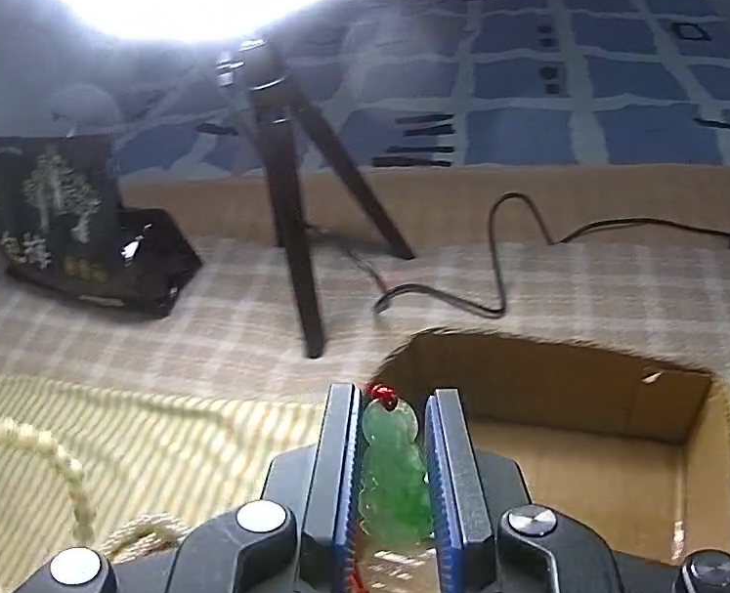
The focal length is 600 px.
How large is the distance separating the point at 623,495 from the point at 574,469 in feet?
0.10

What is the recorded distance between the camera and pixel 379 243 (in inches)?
18.89

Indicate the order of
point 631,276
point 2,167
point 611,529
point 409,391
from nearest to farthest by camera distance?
point 611,529 < point 409,391 < point 631,276 < point 2,167

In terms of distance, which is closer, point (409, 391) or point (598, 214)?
point (409, 391)

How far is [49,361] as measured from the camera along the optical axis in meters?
0.43

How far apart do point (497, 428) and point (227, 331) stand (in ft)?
0.69

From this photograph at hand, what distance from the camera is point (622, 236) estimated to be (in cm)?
43.0

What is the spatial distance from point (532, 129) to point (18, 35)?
721mm

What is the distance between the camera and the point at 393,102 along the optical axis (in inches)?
27.60

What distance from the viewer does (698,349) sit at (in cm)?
34.0

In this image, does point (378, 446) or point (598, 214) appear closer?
point (378, 446)

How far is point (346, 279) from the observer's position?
0.46 m

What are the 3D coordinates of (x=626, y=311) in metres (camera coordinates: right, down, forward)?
(0.174, 0.012, 0.376)

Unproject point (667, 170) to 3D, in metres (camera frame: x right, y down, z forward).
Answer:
(0.272, -0.109, 0.484)

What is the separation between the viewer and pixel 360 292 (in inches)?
17.42

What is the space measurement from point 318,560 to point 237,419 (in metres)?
0.29

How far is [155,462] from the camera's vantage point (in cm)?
35.1
